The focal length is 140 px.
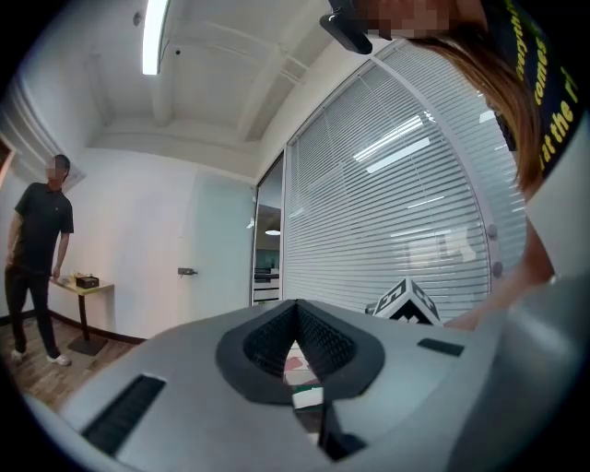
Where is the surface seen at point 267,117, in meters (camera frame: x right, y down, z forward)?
(-0.478, -2.046, 1.967)

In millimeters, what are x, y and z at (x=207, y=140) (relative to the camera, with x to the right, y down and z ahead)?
(-1466, -1589, 1839)

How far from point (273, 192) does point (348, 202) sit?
5.368ft

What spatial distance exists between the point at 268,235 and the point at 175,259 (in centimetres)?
126.8

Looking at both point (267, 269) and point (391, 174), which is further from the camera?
point (267, 269)

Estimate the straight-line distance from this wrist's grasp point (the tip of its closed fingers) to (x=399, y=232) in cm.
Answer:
48.0

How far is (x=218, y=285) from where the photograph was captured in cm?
152.5

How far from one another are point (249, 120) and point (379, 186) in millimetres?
2471

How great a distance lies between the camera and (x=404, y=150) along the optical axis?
0.41 m

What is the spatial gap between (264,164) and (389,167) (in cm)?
178.6

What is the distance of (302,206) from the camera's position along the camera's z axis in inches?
37.15

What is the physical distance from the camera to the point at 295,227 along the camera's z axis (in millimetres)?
969

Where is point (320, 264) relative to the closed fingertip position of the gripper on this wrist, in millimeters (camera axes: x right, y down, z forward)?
(125, 102, 616)

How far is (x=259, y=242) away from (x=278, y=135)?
1475 mm

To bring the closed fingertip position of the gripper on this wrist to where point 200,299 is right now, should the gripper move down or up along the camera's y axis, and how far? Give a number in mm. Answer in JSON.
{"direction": "down", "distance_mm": 712}

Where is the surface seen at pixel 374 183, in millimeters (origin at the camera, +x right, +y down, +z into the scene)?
(337, -218, 524)

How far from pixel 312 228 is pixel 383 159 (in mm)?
515

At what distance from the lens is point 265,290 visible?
6.728 ft

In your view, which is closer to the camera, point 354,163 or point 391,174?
point 391,174

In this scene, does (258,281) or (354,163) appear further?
(258,281)

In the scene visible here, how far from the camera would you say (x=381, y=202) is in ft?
1.61

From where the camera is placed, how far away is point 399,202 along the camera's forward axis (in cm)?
42.9

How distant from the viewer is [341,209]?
0.66m

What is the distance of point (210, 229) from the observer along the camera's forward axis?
159.5 centimetres

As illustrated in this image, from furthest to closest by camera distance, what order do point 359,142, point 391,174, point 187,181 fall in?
point 187,181 → point 359,142 → point 391,174

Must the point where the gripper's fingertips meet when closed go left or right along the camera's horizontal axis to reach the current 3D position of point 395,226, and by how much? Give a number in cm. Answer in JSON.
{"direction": "right", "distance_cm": 35.1}

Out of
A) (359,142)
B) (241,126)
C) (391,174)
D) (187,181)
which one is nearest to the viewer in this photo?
(391,174)
